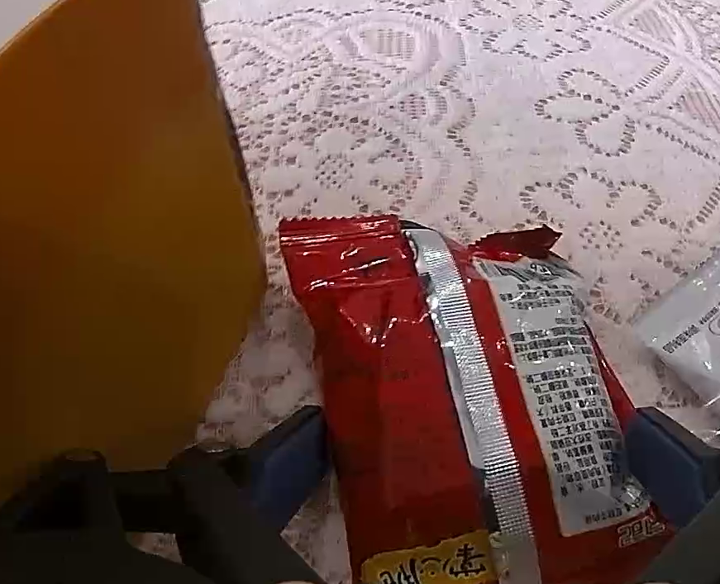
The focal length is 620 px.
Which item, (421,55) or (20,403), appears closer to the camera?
(20,403)

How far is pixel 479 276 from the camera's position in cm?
16.3

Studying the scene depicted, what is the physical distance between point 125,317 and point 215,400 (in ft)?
0.191

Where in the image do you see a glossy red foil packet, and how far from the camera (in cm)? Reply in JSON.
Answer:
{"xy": [469, 382], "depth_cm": 14.5}

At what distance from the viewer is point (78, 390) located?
115mm

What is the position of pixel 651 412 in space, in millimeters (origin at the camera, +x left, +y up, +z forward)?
(-66, -29, 129)

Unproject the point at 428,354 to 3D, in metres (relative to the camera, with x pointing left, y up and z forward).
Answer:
(-0.017, -0.015, 0.151)

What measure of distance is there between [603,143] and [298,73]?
13.6cm

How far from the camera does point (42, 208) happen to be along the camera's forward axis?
0.093 metres

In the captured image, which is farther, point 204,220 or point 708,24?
point 708,24

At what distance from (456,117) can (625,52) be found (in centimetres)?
10.0

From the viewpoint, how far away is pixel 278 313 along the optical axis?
19.2 centimetres

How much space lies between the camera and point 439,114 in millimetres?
240

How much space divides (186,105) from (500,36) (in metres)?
0.198

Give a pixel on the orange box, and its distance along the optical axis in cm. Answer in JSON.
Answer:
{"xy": [22, 250], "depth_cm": 9.2}

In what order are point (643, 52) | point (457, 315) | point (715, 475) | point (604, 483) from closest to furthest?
1. point (715, 475)
2. point (604, 483)
3. point (457, 315)
4. point (643, 52)

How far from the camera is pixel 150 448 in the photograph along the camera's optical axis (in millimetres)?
148

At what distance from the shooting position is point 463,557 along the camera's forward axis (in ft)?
0.419

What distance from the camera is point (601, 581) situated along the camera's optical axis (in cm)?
12.3
